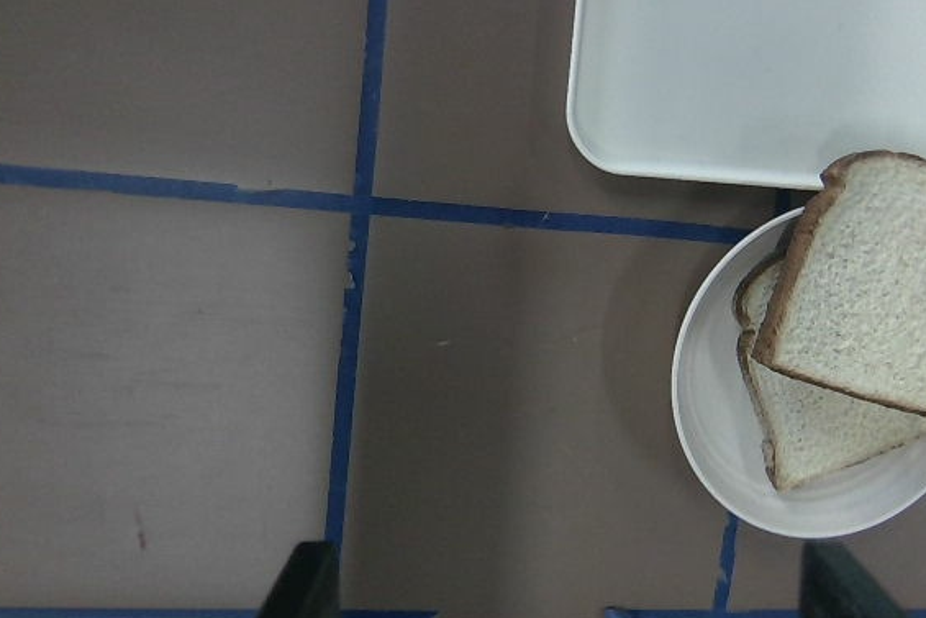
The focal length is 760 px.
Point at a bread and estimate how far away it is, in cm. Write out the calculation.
Location: (872, 292)
Edges: (843, 391), (916, 158)
Size in the image = √((916 - 843)² + (391 - 158)²) = 244 px
True size ≈ 13.3 cm
Distance from the camera = focal length · true size / size in the image = 760 · 13.3 / 244 = 41.4 cm
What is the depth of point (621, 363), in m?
0.45
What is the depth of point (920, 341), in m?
0.41
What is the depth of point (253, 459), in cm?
42.2
